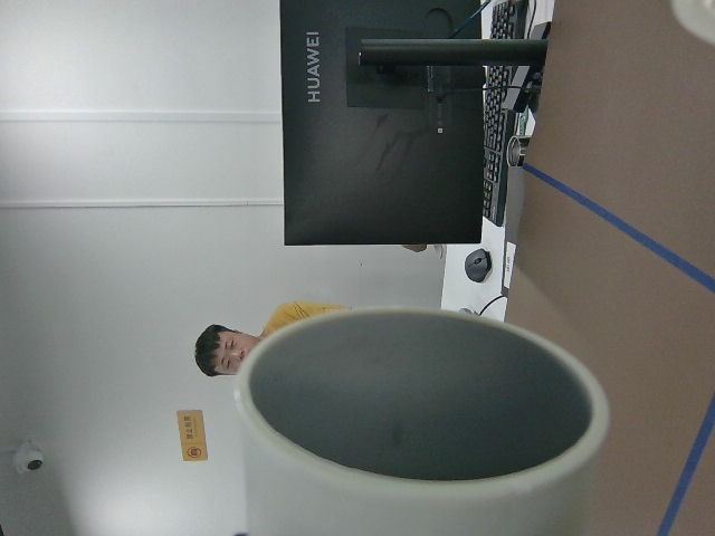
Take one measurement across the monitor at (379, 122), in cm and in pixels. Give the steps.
Real size ~ 31.2 cm
Edges: (283, 122), (482, 122)
Size in pixels = 482 - 283 = 199 px
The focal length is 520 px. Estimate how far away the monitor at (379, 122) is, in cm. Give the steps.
Distance = focal length * real size / size in pixels = 520 * 31.2 / 199 = 81.5 cm
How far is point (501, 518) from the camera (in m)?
0.096
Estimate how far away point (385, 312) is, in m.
0.154
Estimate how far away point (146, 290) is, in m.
2.790
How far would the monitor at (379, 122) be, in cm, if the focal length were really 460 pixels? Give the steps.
Distance = focal length * real size / size in pixels = 460 * 31.2 / 199 = 72.1 cm
